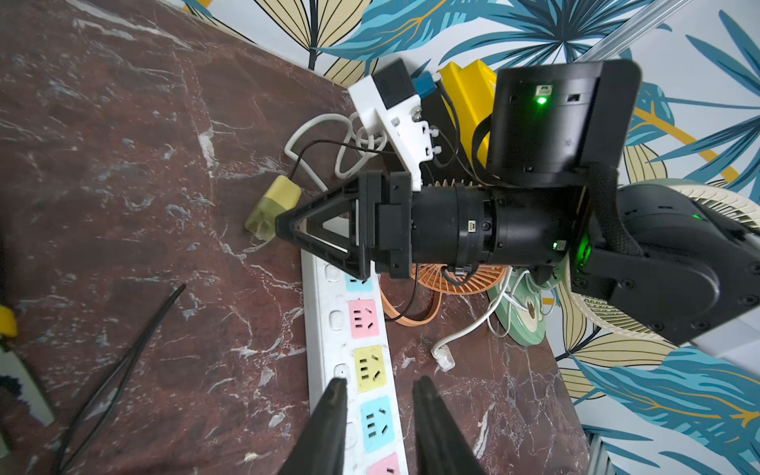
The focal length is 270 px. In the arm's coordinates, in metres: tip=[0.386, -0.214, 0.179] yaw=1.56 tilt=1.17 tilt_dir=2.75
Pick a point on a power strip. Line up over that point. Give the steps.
Power strip: at (346, 339)
Going straight down, the gripper lands at: (235, 402)
Gap right in the image ≈ 0.073 m
Gap up in the image ≈ 0.048 m
Image right, in the arm's axes = (cos(yaw), sin(yaw)) = (cos(1.56), sin(1.56)) = (0.011, 1.000)
Image up, in the arm's axes = (-sin(yaw), cos(yaw)) = (-1.000, 0.011)
Move = gap right × image right + gap up × image up = 0.073 × (0.011, 1.000) + 0.048 × (-1.000, 0.011) = (-0.047, 0.074) m
Target = tip + move = (0.386, -0.214) + (-0.047, 0.074) = (0.339, -0.140) m
Distance to move = √((-0.047)² + 0.074²) = 0.088 m
Already lined up (within 0.02 m)? 0.088 ≥ 0.02, so no
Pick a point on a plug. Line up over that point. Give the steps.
Plug: at (441, 353)
Going straight down, the gripper lands at: (235, 402)
Gap right in the image ≈ 0.216 m
Gap up in the image ≈ 0.052 m
Image right, in the arm's axes = (cos(yaw), sin(yaw)) = (cos(1.56), sin(1.56)) = (0.011, 1.000)
Image up, in the arm's axes = (-sin(yaw), cos(yaw)) = (-1.000, 0.011)
Move = gap right × image right + gap up × image up = 0.216 × (0.011, 1.000) + 0.052 × (-1.000, 0.011) = (-0.050, 0.217) m
Target = tip + move = (0.386, -0.214) + (-0.050, 0.217) = (0.336, 0.003) m
Distance to move = √((-0.050)² + 0.217²) = 0.223 m
Already lined up (within 0.02 m)? 0.223 ≥ 0.02, so no
